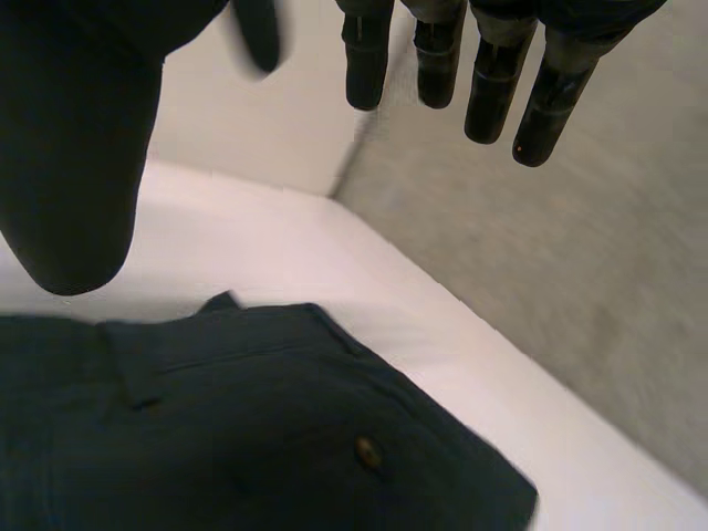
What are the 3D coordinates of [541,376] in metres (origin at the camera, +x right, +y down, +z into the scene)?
(0.269, 0.161, 0.609)

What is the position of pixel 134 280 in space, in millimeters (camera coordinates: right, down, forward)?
(-197, 17, 396)

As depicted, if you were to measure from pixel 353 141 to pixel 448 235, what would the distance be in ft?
1.04

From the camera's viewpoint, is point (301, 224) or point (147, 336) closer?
point (147, 336)

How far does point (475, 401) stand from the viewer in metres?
0.47

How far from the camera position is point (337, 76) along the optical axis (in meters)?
0.83

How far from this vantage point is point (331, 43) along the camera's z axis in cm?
78.8

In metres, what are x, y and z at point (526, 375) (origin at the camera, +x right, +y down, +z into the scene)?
(0.238, 0.154, 0.587)

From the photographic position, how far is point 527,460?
0.41 m

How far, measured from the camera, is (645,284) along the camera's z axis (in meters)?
0.55

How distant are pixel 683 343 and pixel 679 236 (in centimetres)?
13.1

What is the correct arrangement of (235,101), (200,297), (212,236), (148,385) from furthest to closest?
(235,101) → (212,236) → (200,297) → (148,385)

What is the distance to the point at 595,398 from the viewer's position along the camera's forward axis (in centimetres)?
58.5

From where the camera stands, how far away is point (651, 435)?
0.54m

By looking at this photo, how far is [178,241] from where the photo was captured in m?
0.50

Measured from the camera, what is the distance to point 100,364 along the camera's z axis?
0.29 meters

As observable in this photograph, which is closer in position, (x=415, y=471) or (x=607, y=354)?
(x=415, y=471)

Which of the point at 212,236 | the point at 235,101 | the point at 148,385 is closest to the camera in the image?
the point at 148,385

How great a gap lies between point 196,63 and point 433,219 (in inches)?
18.50

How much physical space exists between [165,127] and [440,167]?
18.63 inches

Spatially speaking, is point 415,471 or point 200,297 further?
point 200,297

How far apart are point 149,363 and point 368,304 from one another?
30.9cm

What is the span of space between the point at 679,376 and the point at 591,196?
25.3cm
